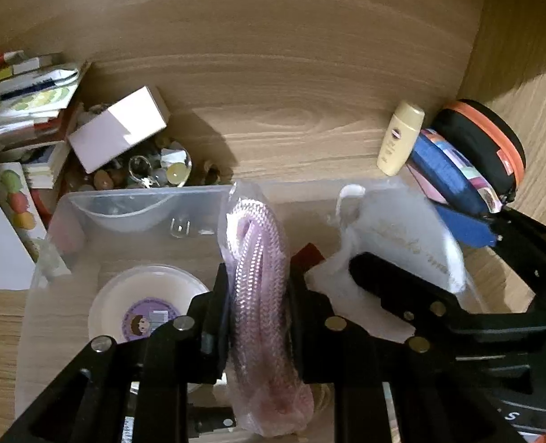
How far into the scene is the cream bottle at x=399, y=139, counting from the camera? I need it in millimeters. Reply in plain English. From the lens, the cream bottle at x=399, y=139 is about 315 mm away.
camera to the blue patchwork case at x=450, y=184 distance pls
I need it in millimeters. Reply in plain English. The blue patchwork case at x=450, y=184 is at a depth of 279 mm.
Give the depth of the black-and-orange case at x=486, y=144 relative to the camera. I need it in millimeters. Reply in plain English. The black-and-orange case at x=486, y=144 lies at roughly 263 mm from the camera.
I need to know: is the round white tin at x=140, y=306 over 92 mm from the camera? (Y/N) Y
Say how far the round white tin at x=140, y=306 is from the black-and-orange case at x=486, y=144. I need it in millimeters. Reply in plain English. The straight-line distance between the round white tin at x=140, y=306 and the black-and-orange case at x=486, y=144 is 389 mm.
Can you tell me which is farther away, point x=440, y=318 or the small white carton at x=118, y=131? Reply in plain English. Of point x=440, y=318 and the small white carton at x=118, y=131, the more distant from the viewpoint is the small white carton at x=118, y=131.
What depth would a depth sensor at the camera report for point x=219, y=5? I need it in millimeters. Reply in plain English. The distance from the camera to point x=219, y=5 is 178 mm.
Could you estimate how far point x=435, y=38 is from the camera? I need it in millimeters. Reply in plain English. The image puts point x=435, y=38 at a depth of 259 mm.
